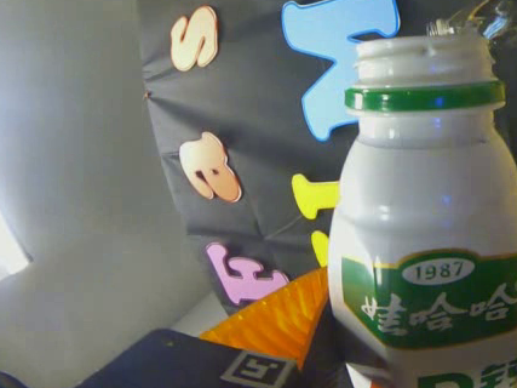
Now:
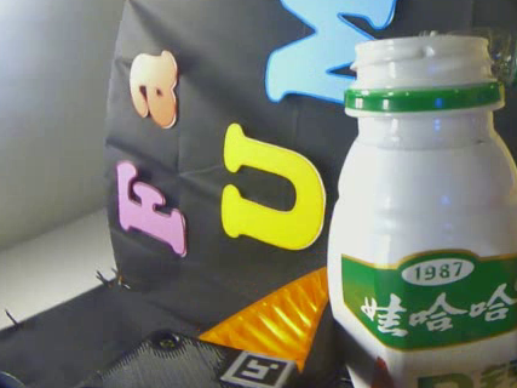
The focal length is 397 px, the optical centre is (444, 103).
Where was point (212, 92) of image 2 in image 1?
[263, 154]
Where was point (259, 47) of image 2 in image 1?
[289, 96]
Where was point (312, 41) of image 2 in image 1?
[335, 72]
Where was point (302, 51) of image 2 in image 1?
[328, 84]
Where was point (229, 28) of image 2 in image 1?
[253, 89]
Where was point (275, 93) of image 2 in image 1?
[321, 133]
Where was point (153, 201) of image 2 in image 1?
[252, 270]
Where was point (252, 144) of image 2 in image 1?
[319, 187]
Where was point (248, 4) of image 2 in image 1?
[261, 60]
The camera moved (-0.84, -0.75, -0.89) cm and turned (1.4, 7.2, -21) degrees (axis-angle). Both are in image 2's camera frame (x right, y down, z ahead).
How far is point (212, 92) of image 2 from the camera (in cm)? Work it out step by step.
In image 1: (263, 154)
Lens distortion: too large to triangulate
Depth ≈ 90.3 cm
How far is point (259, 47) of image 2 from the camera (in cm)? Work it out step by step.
In image 1: (289, 96)
Lens distortion: too large to triangulate
Depth ≈ 87.6 cm
